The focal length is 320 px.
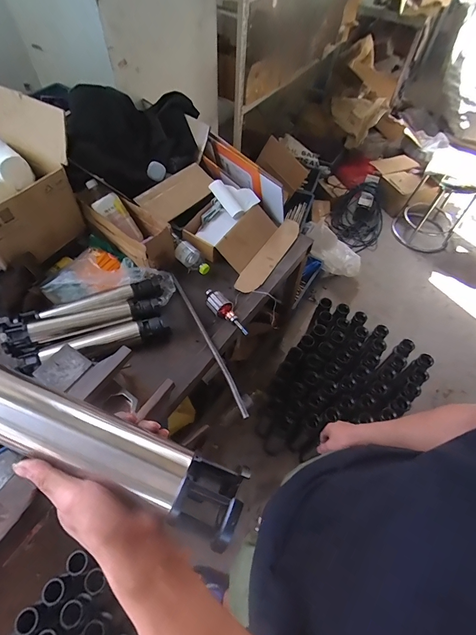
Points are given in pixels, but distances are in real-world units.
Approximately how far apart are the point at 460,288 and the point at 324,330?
4.475 ft

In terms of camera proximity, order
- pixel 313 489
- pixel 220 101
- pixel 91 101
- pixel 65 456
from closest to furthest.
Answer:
pixel 65 456 < pixel 313 489 < pixel 91 101 < pixel 220 101

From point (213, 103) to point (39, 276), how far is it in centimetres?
161.1

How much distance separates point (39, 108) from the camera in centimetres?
79.7

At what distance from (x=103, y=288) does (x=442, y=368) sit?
1.75m

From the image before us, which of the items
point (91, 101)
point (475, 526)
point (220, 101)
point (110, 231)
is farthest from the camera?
point (220, 101)

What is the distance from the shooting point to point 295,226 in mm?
1162

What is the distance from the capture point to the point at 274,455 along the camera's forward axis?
1.44 meters

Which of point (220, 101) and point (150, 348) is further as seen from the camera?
point (220, 101)

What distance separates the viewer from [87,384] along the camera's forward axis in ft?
2.04

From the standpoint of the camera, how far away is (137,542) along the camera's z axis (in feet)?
0.91

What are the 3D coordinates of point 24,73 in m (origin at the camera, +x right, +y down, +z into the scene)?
(-0.954, -1.088, 1.449)

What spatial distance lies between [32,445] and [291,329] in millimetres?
1538

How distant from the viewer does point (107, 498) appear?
11.00 inches

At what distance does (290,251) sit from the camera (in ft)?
3.46

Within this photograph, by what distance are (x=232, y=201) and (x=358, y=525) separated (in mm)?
973

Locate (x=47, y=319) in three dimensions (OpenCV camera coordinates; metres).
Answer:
(-0.465, 0.005, 0.791)

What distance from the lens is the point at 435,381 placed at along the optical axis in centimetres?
169.1

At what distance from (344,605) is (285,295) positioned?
4.835 ft

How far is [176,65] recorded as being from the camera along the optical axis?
5.196 ft

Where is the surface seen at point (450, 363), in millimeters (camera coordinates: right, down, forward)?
(1173, 253, 1790)

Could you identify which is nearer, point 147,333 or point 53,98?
point 147,333

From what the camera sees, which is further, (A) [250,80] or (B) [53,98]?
(A) [250,80]
